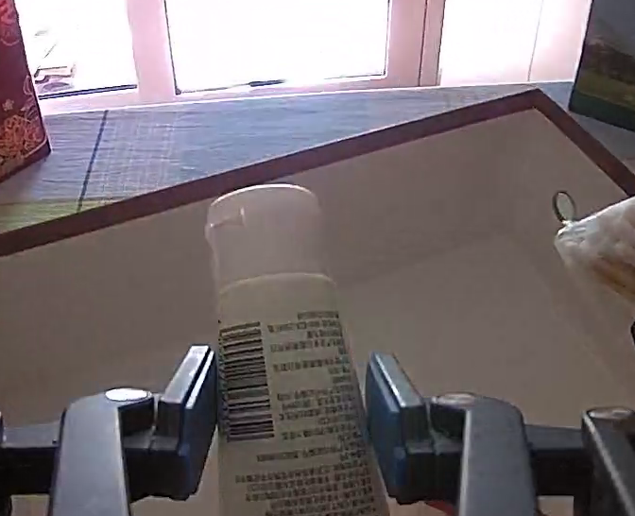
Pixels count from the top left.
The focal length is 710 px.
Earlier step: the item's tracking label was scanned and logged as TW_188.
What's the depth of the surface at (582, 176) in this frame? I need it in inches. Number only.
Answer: 14.8
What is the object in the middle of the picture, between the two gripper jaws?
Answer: A white tube with a flip cap
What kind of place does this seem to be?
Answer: It looks like an indoor spot beside a bright window, with an open box in front of it.
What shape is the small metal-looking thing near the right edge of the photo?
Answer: A ring or loop
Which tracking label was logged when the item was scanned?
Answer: TW_188
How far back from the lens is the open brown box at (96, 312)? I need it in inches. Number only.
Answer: 14.0
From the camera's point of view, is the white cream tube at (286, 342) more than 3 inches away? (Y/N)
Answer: Y
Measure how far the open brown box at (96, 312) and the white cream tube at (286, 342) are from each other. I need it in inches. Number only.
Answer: 9.3
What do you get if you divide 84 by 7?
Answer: Dividing 84 by 7 gives 12.
